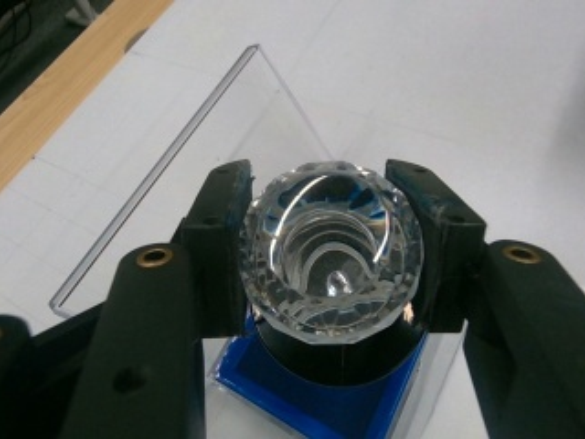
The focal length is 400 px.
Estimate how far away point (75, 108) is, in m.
0.341
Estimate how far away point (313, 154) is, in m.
0.251
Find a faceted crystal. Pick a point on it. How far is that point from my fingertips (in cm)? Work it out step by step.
Where the fingertips would meet: at (316, 202), depth ~ 10.8 cm
Faceted crystal: at (331, 233), depth ~ 9.9 cm
Forward = object depth - fingertip depth = 9.9 - 10.8 = -0.9 cm
Right of the fingertips ~ 0.4 cm
Down from the fingertips ~ 0.8 cm
Total distance = sqrt(forward**2 + right**2 + down**2) = sqrt((-0.9)**2 + 0.4**2 + 0.8**2) = 1.3 cm
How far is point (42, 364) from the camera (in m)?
0.067
